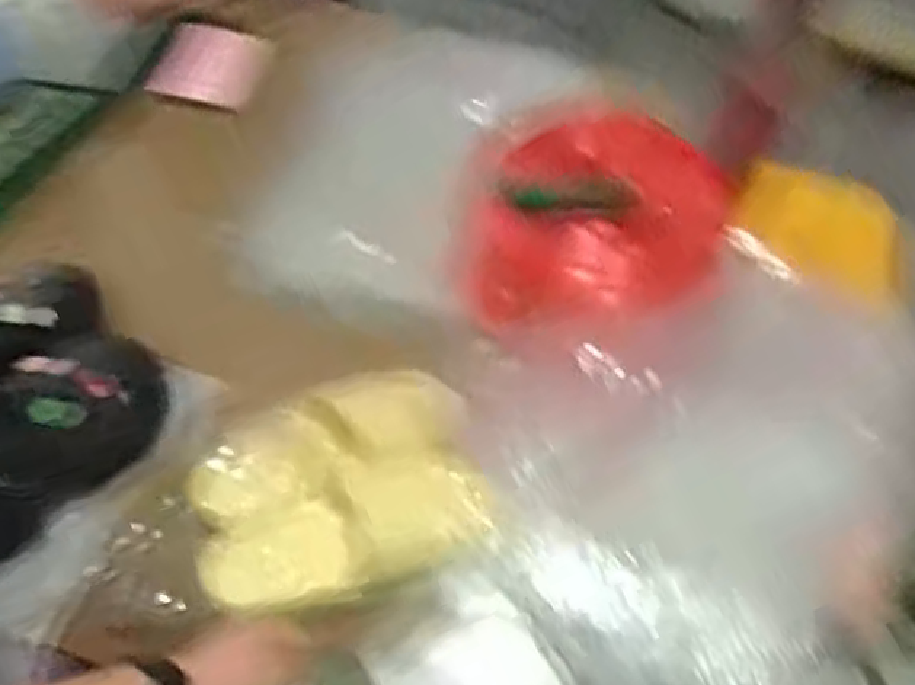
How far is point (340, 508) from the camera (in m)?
0.84
